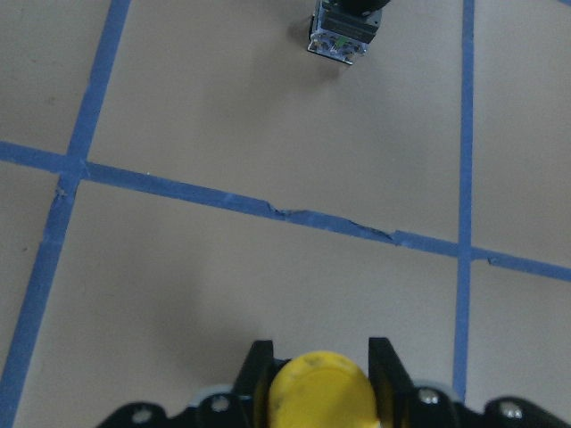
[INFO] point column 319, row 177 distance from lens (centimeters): 25.1
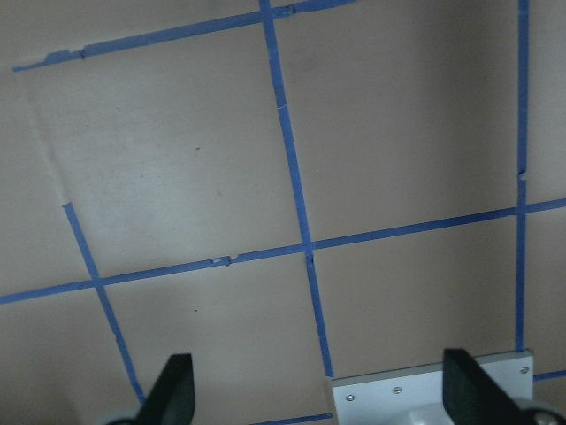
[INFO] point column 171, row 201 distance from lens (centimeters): 44.3
